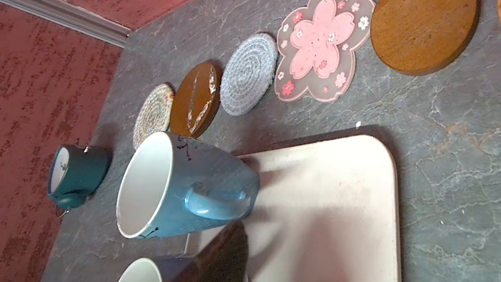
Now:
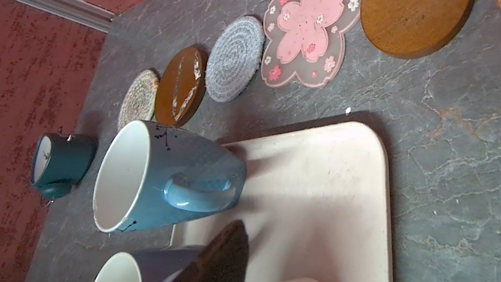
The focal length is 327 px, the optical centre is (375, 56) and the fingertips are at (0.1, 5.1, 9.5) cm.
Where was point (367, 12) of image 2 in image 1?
[376, 31]
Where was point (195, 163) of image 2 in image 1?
[214, 173]
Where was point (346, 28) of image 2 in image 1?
[356, 46]
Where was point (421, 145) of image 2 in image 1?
[428, 158]
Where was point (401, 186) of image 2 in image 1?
[409, 197]
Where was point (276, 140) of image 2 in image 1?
[288, 152]
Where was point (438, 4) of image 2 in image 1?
[444, 24]
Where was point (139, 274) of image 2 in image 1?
[160, 278]
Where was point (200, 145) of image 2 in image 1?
[218, 156]
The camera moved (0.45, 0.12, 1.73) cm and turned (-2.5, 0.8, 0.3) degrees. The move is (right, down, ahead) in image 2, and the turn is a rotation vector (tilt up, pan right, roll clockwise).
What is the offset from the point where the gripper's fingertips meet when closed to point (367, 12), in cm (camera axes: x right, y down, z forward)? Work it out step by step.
In image 1: (376, 31)
Lens distortion: small
With the camera's turn undone = (376, 31) rotated by (2.5, -0.8, -0.3) degrees = (371, 17)
Shift in y = 17 - 12 = 5 px, too small to triangulate
Estimated depth ≈ 31.3 cm
Right of the camera ≈ -0.8 cm
Down from the camera ≈ -3.9 cm
Offset = (right, down, depth) - fingertips = (-0.8, -3.9, 31.3) - (0.1, 5.1, 9.5) = (-0.9, -9.0, 21.8) cm
Between the fingers? no
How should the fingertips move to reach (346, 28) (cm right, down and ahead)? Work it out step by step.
In image 1: (356, 46)
Lens distortion: small
With the camera's turn undone = (356, 46) rotated by (2.5, -0.8, -0.3) degrees = (351, 32)
Shift in x = 351 - 346 = 5 px, too small to triangulate
Estimated depth ≈ 33.3 cm
Right of the camera ≈ -3.0 cm
Down from the camera ≈ -2.7 cm
Offset = (right, down, depth) - fingertips = (-3.0, -2.7, 33.3) - (0.1, 5.1, 9.5) = (-3.1, -7.8, 23.8) cm
Between the fingers? no
